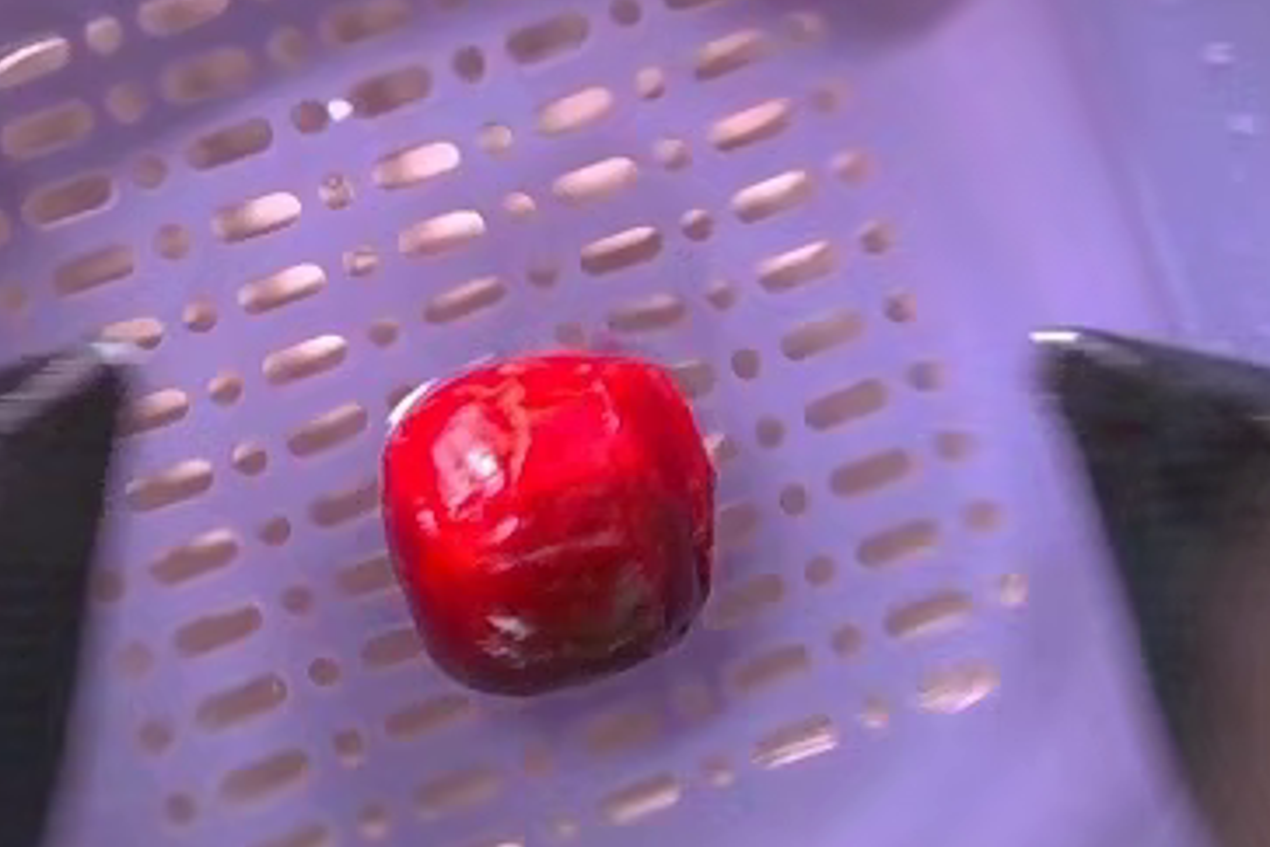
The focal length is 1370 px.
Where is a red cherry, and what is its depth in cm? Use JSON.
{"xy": [551, 491], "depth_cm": 12.2}
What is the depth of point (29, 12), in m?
0.14
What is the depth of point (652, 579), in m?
0.12
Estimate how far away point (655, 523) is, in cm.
12.5
